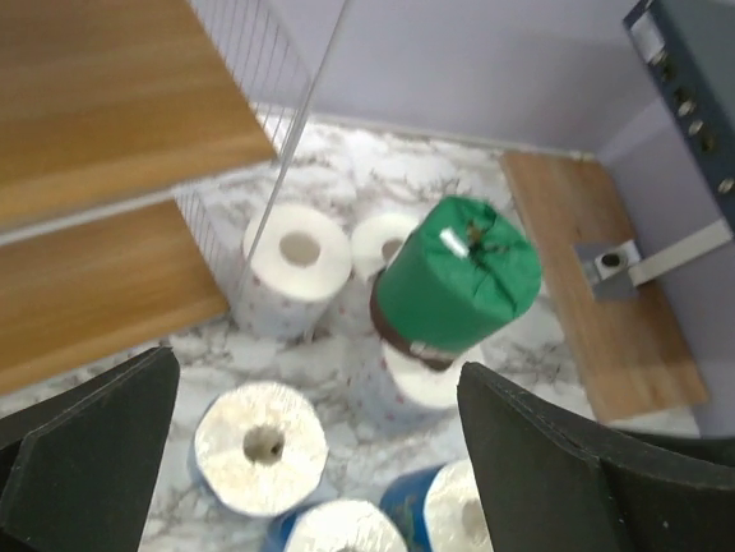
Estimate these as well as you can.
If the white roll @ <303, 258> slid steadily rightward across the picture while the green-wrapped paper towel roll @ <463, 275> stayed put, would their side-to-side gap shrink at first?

yes

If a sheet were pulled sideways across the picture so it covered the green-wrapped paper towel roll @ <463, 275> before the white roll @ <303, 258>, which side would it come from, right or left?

right

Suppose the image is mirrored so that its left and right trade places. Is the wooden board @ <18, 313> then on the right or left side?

right

